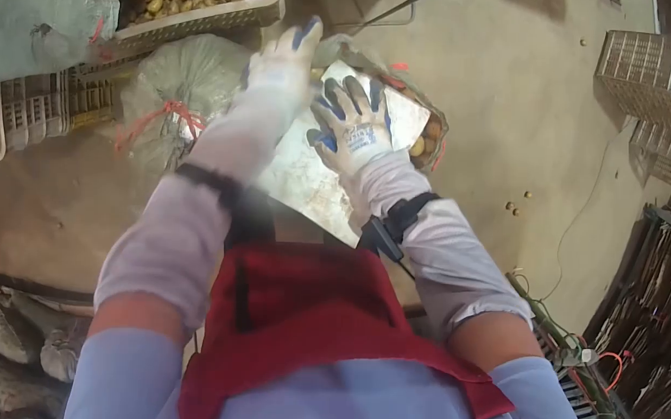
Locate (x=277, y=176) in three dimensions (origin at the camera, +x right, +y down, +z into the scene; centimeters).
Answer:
(-8.5, -4.8, 48.5)

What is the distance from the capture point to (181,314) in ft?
0.788

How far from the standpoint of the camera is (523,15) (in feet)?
3.372

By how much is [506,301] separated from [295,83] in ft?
1.099

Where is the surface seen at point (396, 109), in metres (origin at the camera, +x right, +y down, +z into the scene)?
(0.096, -0.153, 0.493)

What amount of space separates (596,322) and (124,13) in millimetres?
2901

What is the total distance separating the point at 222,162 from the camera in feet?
1.040

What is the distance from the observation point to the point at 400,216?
0.428 metres

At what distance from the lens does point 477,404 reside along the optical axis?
0.613 feet

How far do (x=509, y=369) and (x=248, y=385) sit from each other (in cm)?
21.2

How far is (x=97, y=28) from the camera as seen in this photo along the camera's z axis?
258 mm

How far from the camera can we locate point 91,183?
105.8cm

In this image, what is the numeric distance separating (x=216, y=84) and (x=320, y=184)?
22.0 cm

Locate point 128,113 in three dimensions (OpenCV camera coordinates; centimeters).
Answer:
(-32.3, -15.1, 43.6)

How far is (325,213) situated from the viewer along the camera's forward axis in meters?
0.493

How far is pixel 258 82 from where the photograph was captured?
1.229 ft
